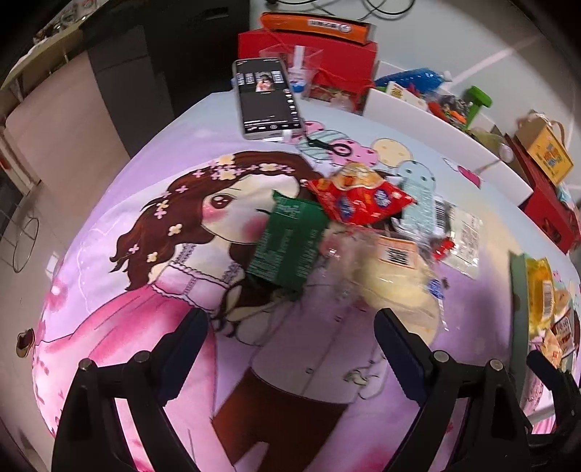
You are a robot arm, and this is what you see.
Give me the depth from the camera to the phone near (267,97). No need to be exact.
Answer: 0.24 m
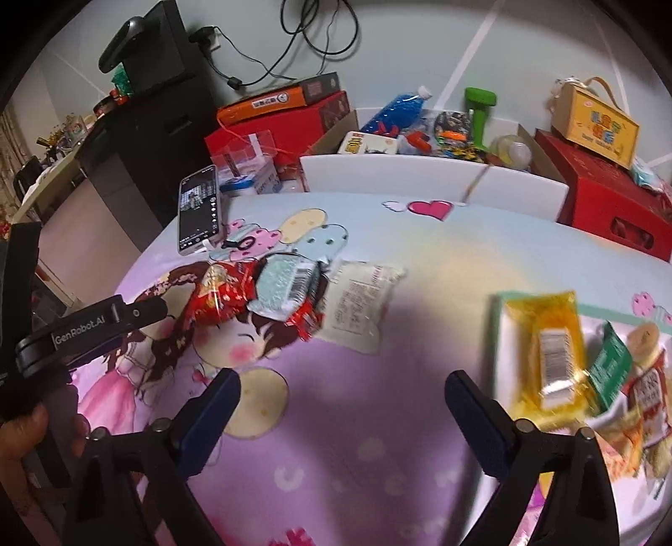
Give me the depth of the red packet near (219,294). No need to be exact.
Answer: 0.22 m
